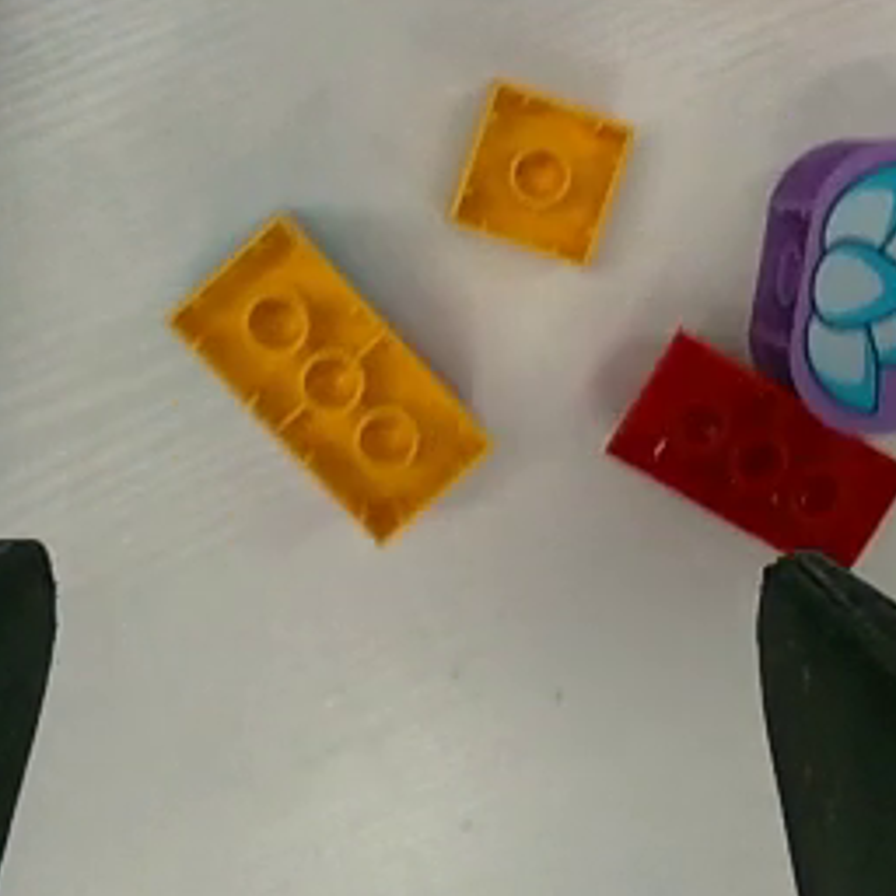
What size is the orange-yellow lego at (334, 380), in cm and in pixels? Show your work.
Physical size ≈ 6.3 cm
Edge pixels: (224, 263), (440, 493)
Size in the image = √((440 − 224)² + (493 − 263)²) = 316 px
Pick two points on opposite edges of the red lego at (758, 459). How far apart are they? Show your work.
Physical size ≈ 3.1 cm
Edge pixels: (724, 519), (794, 398)
Size in the image = √((794 − 724)² + (519 − 398)²) = 140 px
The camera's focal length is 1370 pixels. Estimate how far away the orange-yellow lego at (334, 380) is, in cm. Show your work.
Distance = focal length × physical size ÷ size in the image = 1370 × 6.3 ÷ 316 = 27.3 cm
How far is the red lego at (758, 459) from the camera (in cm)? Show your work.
Distance = focal length × physical size ÷ size in the image = 1370 × 3.1 ÷ 140 = 30.3 cm
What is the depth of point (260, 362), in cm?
27.2
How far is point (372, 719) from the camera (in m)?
0.328
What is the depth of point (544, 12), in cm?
30.1
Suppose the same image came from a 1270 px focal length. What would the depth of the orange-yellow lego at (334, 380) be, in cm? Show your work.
Distance = focal length × physical size ÷ size in the image = 1270 × 6.3 ÷ 316 = 25.3 cm
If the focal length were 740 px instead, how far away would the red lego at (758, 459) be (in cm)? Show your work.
Distance = focal length × physical size ÷ size in the image = 740 × 3.1 ÷ 140 = 16.4 cm
